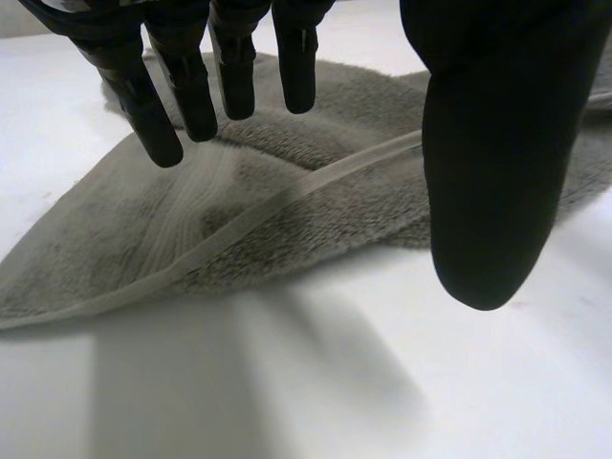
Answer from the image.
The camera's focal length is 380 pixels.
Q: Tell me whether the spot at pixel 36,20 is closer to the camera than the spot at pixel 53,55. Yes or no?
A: no
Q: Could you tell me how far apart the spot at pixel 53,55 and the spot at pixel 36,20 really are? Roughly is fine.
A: 18cm
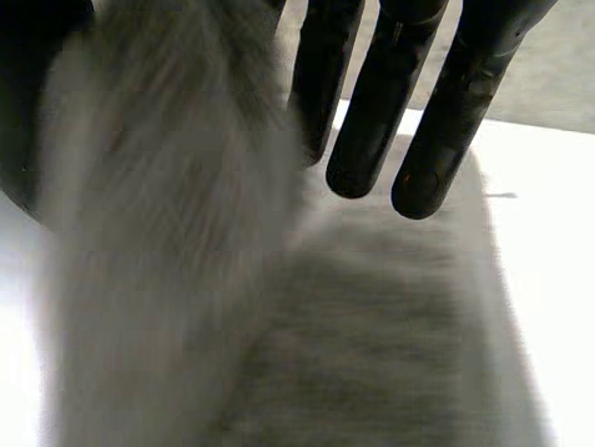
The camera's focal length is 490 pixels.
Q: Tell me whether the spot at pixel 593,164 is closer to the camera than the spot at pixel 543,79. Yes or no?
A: yes
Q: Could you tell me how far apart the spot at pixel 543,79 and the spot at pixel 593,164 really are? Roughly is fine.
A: 14cm
